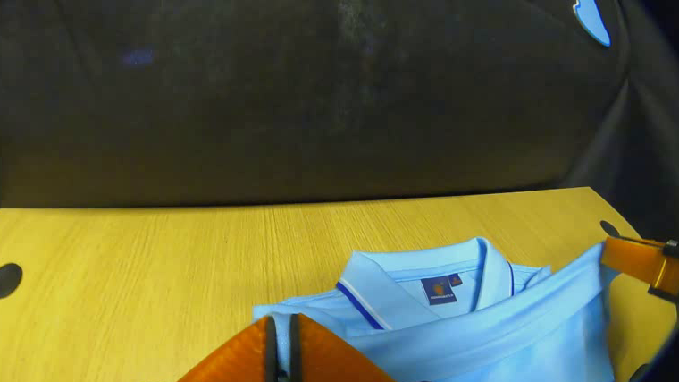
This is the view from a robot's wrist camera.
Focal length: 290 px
(1) Distance of the collar at x=431, y=278 relative to point x=210, y=299?
A) 114 millimeters
B) 174 millimeters
Solution: B
(2) Which is nearer to the camera, would you say: point x=417, y=220 or the wooden table at x=144, y=265?
A) the wooden table at x=144, y=265
B) point x=417, y=220
Solution: A
(3) Say which is nearer to the lens: point x=362, y=184 or the collar at x=431, y=278.
A) the collar at x=431, y=278
B) point x=362, y=184
Solution: A
